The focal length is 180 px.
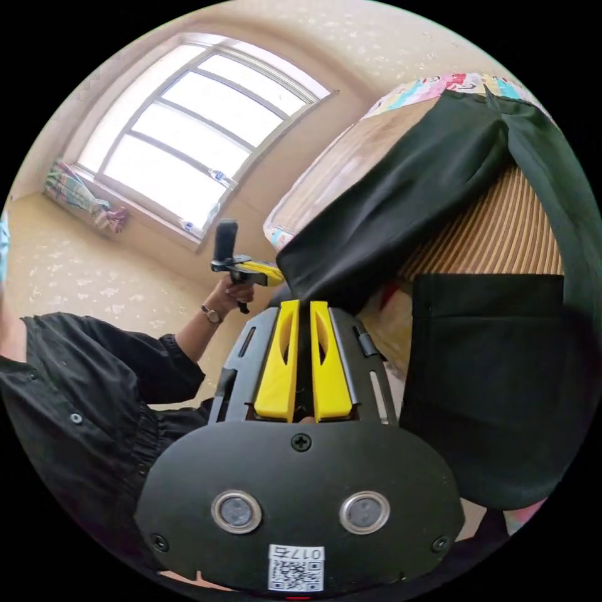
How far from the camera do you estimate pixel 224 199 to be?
1.171m

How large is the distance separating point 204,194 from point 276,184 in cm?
62.2

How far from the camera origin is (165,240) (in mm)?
1164

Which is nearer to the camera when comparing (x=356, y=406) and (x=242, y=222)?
(x=356, y=406)

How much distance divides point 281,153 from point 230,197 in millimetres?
539

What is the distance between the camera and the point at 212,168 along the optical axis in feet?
3.636

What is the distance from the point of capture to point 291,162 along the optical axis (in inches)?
43.70

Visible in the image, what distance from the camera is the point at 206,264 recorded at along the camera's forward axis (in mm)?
1366

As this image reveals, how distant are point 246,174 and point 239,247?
601 mm

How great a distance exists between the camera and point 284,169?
3.711 ft

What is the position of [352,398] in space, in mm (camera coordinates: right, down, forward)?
(22, 36, 62)

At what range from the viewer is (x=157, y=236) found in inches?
44.23

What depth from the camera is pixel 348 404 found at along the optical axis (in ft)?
0.197

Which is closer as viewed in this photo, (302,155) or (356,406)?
(356,406)

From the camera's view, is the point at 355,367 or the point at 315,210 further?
the point at 315,210

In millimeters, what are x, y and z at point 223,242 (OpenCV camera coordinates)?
(-151, -134, 329)

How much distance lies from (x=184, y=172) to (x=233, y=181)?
1.650 feet
